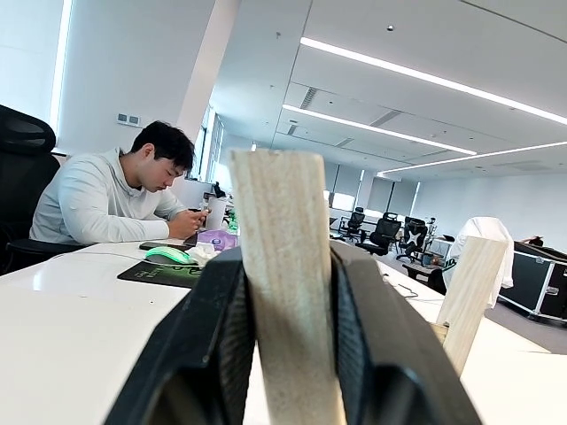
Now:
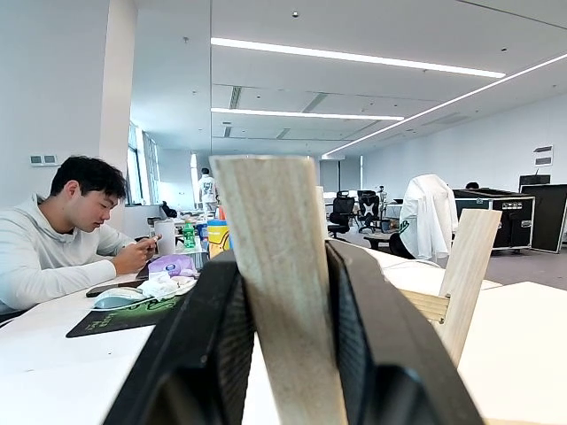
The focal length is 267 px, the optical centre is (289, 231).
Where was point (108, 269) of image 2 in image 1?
[162, 229]
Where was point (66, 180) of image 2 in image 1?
[145, 141]
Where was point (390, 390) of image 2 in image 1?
on the gripper
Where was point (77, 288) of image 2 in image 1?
[133, 238]
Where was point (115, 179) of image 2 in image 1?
[186, 152]
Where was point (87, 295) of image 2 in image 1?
[140, 247]
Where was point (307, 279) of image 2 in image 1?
moved
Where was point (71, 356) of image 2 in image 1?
[119, 295]
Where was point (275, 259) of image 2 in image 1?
moved
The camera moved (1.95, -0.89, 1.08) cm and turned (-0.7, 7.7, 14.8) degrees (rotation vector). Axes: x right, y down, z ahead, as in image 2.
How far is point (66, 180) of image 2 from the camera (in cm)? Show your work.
Same point in image 1: (145, 141)
Lens distortion: small
Without the rotation = (145, 141) rotated by (0.7, -7.7, -14.8) degrees = (73, 177)
Shift in x = 73 - 66 = 7 px, too small to triangulate
Depth by eye ~ 85.1 cm
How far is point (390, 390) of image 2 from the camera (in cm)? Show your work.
Same point in image 1: it moves with the camera, so can't triangulate
Depth by eye ~ 5.1 cm
